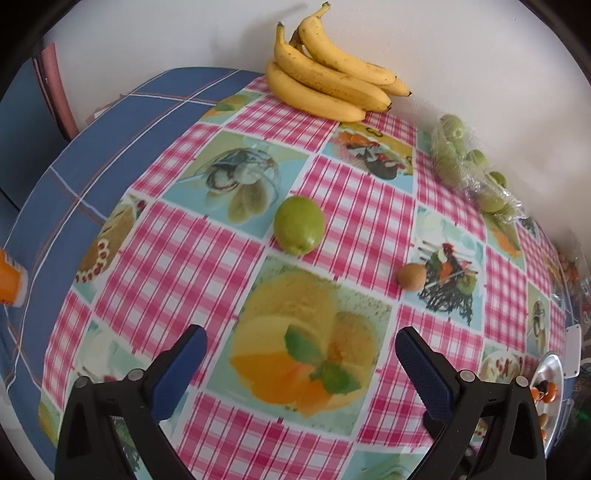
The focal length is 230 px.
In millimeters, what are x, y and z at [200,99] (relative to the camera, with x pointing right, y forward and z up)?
(-152, 260, 246)

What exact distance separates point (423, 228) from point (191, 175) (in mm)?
245

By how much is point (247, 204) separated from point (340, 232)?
85 millimetres

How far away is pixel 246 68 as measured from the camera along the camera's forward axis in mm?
317

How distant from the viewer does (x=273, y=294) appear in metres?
0.166

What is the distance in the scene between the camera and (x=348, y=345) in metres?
0.158

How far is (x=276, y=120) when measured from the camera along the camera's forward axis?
0.251m

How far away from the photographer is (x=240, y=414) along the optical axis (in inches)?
5.01

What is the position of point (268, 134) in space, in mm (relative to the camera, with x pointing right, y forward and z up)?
(-36, 233, 145)

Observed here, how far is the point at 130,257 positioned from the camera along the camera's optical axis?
0.157 m

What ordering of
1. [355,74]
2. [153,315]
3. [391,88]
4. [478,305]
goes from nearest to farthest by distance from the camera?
[153,315]
[478,305]
[355,74]
[391,88]

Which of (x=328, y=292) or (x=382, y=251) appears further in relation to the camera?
(x=382, y=251)

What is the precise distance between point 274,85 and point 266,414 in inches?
14.63

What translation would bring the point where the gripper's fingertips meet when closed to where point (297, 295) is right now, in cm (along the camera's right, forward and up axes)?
(-0.2, 3.8, 0.8)

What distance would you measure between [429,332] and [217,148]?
0.280 meters

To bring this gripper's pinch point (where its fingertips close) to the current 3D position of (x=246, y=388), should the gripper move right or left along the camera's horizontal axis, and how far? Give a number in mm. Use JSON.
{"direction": "left", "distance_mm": 37}

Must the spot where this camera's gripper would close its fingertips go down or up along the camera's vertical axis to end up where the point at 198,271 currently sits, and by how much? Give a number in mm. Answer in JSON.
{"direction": "up", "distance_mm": 26}

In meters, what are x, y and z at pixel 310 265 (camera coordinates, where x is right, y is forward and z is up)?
(0.009, 0.179, -0.004)

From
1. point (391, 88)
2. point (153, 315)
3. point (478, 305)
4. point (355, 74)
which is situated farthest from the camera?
point (391, 88)

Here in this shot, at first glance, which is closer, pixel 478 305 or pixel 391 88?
pixel 478 305

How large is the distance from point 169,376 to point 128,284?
0.128m

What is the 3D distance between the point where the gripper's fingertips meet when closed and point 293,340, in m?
0.033

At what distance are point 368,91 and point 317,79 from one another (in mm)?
67

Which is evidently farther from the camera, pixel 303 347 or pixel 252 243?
pixel 252 243

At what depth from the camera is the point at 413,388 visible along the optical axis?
0.488 feet

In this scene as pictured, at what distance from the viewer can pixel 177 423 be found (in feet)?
0.375

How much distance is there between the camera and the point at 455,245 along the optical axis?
212mm
